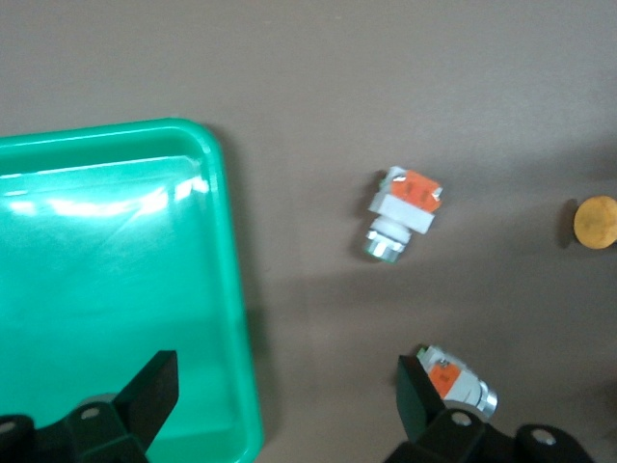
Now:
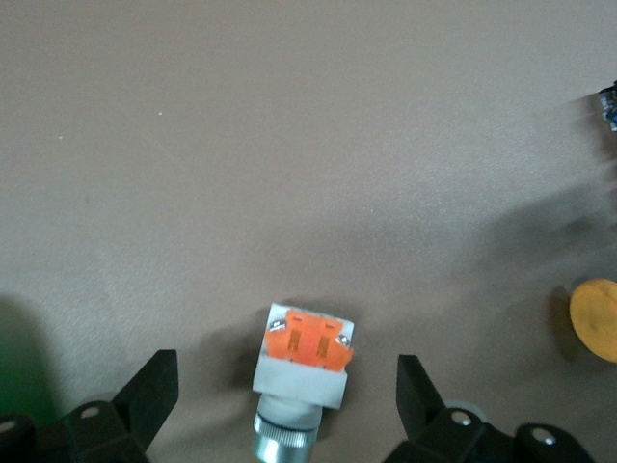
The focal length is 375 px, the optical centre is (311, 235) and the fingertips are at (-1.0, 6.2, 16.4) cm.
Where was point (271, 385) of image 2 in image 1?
[389, 212]
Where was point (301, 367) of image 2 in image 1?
[409, 205]
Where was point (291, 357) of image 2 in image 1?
[404, 198]
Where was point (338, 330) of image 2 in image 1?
[434, 189]
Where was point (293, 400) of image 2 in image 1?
[399, 223]
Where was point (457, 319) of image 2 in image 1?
[501, 204]
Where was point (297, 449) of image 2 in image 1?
[394, 251]
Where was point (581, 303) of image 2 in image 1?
[585, 210]
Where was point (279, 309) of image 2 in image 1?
[401, 169]
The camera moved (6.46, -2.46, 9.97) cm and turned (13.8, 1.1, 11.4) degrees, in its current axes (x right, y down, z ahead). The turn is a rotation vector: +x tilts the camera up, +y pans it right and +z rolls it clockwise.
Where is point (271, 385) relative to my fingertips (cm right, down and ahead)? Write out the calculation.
In image 1: (389, 212)
Lens distortion: small
With the camera's turn undone = (389, 212) rotated by (-13.8, -1.1, -11.4) degrees = (385, 288)
Parallax in x = 385 - 271 = 114 px
Pixels from centre = 385 - 311 = 74 px
Depth = (focal length · move right - pixels from centre · move ahead) / parallax = (375 · 6.46 - 74 · 9.97) / 114 = (2422.5 - 737.78) / 114 = 1684.72 / 114 = 14.8 cm
Right of the camera = (x - centre x) · depth / focal length = (271 - 311) · 14.8 / 375 = -1.6 cm
Down from the camera = (y - centre y) · depth / focal length = (385 - 235) · 14.8 / 375 = 5.9 cm
From the fingertips = (right, down, depth) - fingertips = (-1.6, 5.9, 14.8) - (-1.0, 6.2, 16.4) = (-0.6, -0.3, -1.6) cm
Between the fingers? yes
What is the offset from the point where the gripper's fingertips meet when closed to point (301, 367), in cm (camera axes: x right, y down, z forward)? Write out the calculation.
In image 1: (409, 205)
Lens distortion: small
With the camera's turn undone = (409, 205) rotated by (-13.8, -1.1, -11.4) degrees = (403, 277)
Parallax in x = 403 - 301 = 102 px
Pixels from centre = 403 - 311 = 92 px
Depth = (focal length · move right - pixels from centre · move ahead) / parallax = (375 · 6.46 - 92 · 9.97) / 102 = (2422.5 - 917.24) / 102 = 1505.26 / 102 = 14.8 cm
Right of the camera = (x - centre x) · depth / focal length = (301 - 311) · 14.8 / 375 = -0.4 cm
Down from the camera = (y - centre y) · depth / focal length = (367 - 235) · 14.8 / 375 = 5.2 cm
From the fingertips = (right, down, depth) - fingertips = (-0.4, 5.2, 14.8) - (-1.0, 6.2, 16.4) = (0.6, -1.0, -1.6) cm
Between the fingers? maybe
